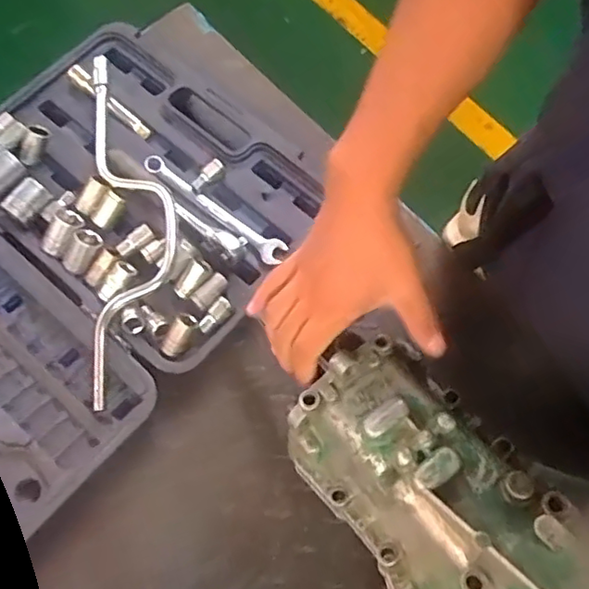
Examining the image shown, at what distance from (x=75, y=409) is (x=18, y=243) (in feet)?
0.66

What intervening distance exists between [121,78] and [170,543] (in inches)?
21.25

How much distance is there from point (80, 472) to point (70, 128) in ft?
1.35

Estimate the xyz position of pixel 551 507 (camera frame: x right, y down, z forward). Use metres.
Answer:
(0.159, 0.131, 0.379)

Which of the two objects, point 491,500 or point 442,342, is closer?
point 491,500

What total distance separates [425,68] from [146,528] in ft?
1.56

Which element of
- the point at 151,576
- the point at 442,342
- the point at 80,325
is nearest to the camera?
the point at 442,342

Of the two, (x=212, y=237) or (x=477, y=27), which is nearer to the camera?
(x=477, y=27)

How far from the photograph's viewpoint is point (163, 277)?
616 millimetres

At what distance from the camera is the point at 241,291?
637 mm

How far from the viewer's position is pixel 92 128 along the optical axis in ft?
2.46

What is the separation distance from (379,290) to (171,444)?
299 mm

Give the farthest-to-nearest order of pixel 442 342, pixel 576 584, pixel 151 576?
1. pixel 151 576
2. pixel 442 342
3. pixel 576 584

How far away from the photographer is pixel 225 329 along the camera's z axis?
24.57 inches

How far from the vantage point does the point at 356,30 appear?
178.7 centimetres

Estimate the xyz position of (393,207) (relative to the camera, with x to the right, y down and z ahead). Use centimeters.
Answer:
(6.6, -5.8, 41.3)

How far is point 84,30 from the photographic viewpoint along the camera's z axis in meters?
2.22

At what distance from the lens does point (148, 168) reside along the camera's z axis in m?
0.69

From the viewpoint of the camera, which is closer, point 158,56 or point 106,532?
point 106,532

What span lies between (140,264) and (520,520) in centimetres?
44.0

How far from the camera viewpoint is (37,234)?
0.68 meters

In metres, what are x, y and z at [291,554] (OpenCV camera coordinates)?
(-0.003, 0.244, 0.577)

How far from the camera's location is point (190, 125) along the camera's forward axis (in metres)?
0.73
